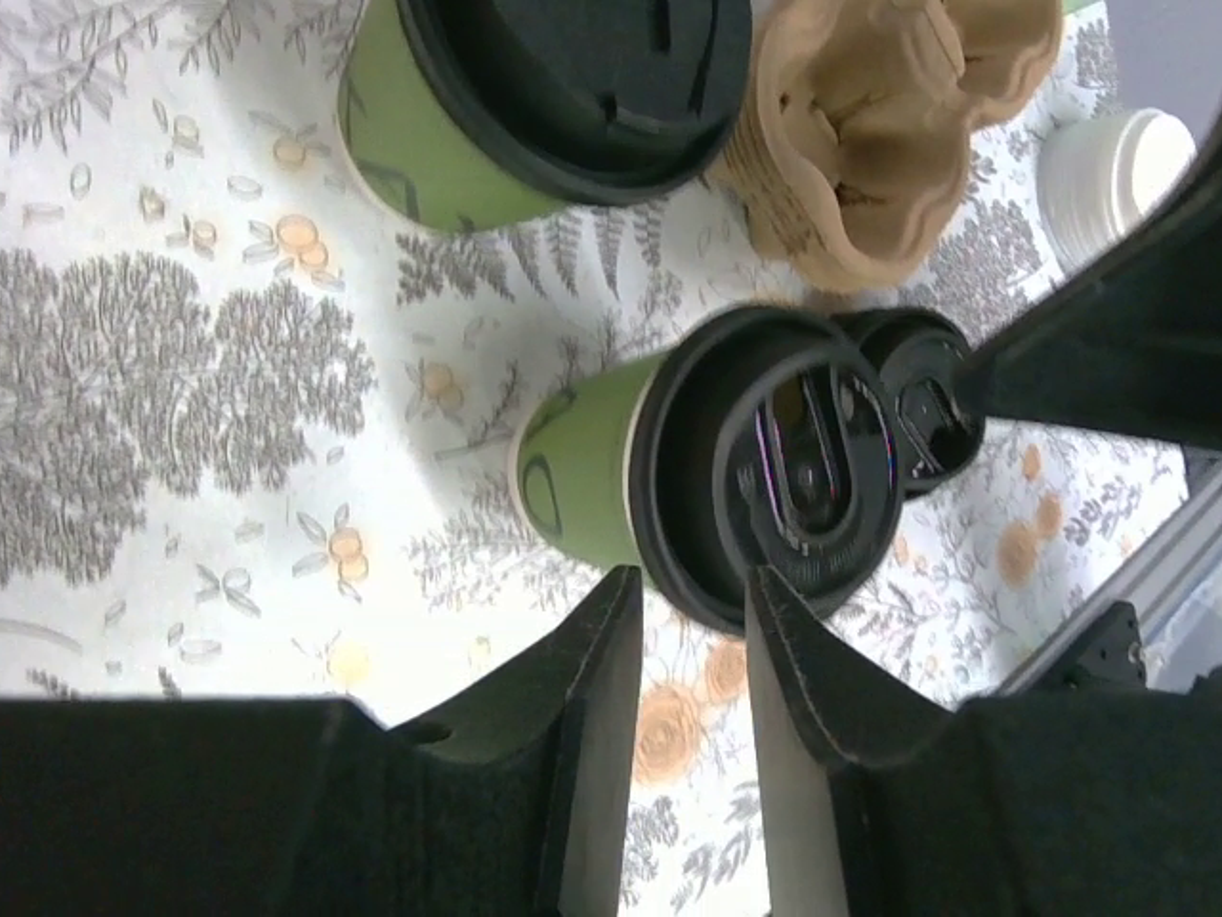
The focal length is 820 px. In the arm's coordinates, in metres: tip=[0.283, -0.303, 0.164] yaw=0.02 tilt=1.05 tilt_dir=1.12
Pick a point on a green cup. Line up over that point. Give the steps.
Green cup: pixel (527, 106)
Going straight down, the gripper lands at: (411, 528)
Offset right in the picture ~ -0.016 m (as if seen from straight overhead; perspective puts the point's pixel right of the landing spot)
Offset up in the picture ~ 0.093 m
Picture right, in the arm's axes = (cos(yaw), sin(yaw)) = (cos(0.02), sin(0.02)) = (1.000, 0.020)
Picture up, in the arm's axes = (-sin(yaw), cos(yaw)) = (-0.020, 1.000)
Move = offset right * picture right + offset up * picture up = -0.016 * (1.000, 0.020) + 0.093 * (-0.020, 1.000) = (-0.018, 0.093) m
Target = tip + move = (0.283, -0.303) + (-0.018, 0.093) = (0.265, -0.210) m
Distance to move = sqrt((-0.018)**2 + 0.093**2) = 0.095 m
Lined up before moving (within 0.02 m)? 0.095 >= 0.02, so no
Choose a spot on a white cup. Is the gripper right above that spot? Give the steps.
White cup: pixel (1117, 157)
Going straight down, the gripper lands at: (411, 528)
Offset right in the picture ~ 0.379 m
Offset up in the picture ~ 0.198 m
Picture right, in the arm's axes = (cos(yaw), sin(yaw)) = (cos(0.02), sin(0.02)) = (1.000, 0.020)
Picture up, in the arm's axes = (-sin(yaw), cos(yaw)) = (-0.020, 1.000)
Move = offset right * picture right + offset up * picture up = 0.379 * (1.000, 0.020) + 0.198 * (-0.020, 1.000) = (0.375, 0.206) m
Target = tip + move = (0.283, -0.303) + (0.375, 0.206) = (0.658, -0.097) m
Distance to move = sqrt(0.375**2 + 0.206**2) = 0.428 m
Lined up (within 0.02 m)? 0.428 >= 0.02, so no
